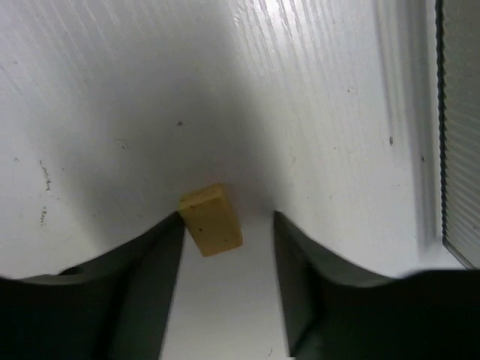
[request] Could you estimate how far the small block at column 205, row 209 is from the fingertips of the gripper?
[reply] 17 mm
